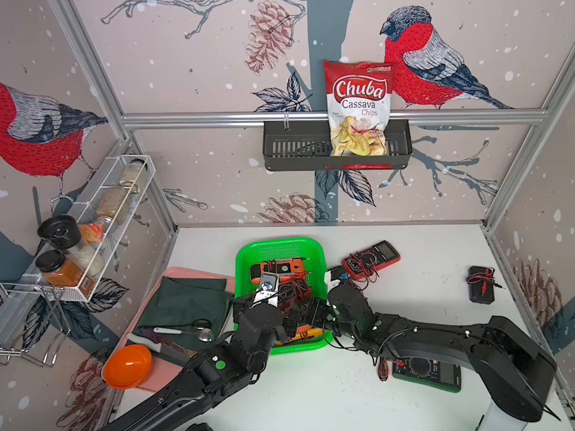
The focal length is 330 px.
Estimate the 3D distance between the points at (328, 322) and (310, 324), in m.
0.041
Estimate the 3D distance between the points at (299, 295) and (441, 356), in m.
0.497
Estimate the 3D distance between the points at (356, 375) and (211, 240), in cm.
67.2
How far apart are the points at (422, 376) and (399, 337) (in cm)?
31.7
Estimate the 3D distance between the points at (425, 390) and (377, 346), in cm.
31.4
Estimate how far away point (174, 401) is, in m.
0.482
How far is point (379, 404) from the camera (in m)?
0.840
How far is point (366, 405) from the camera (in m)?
0.835
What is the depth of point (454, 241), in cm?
118.7
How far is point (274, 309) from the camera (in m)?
0.587
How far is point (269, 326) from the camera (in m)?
0.546
